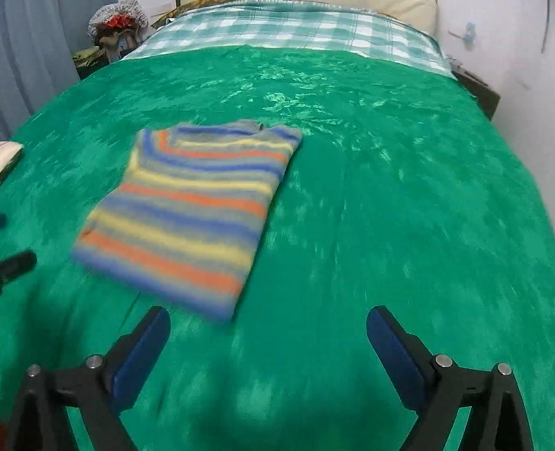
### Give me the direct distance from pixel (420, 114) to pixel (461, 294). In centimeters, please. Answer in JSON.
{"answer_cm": 39.0}

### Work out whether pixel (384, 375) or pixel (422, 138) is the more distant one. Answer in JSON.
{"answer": "pixel (422, 138)"}

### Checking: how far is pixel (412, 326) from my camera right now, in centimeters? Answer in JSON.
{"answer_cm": 18.4}

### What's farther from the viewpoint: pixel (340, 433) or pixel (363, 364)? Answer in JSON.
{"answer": "pixel (363, 364)"}

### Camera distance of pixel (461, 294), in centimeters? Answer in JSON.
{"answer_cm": 19.7}

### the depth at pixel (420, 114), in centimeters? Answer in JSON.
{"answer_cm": 41.9}

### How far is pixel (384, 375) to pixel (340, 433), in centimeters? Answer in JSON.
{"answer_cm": 5.8}

